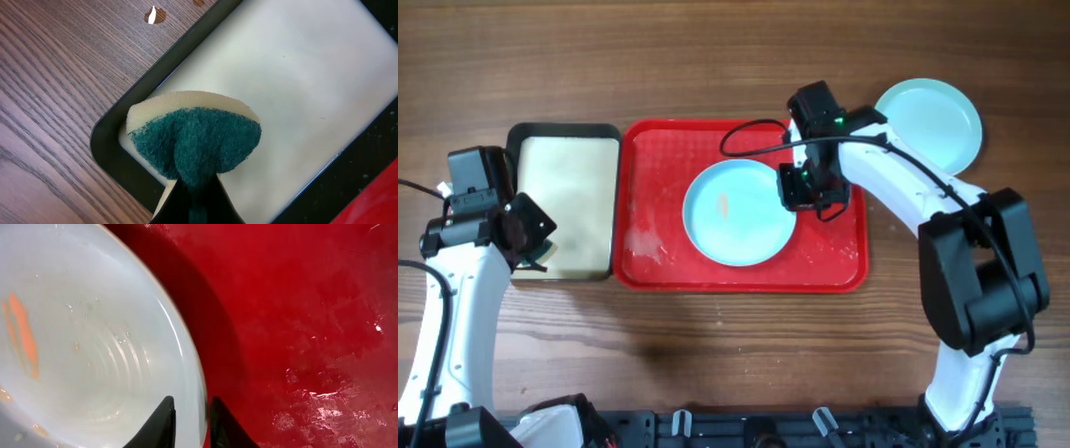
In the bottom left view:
Q: Forward gap along the gripper's axis between gripper tips and the plate @ 80,346 (centimetres)? Round it. Leave out the unit.
A: 3
Q: Relative to my fingertips, how far to the side is the plate @ 80,346 (centimetres)? Round it. Leave out the unit. Count right as positive.
A: -6
Q: The plate @ 80,346 relative to the end effector axis, up/down, as seen from the wrist camera (centimetres)? Round it. Leave out the unit. Count up as positive.
A: +1
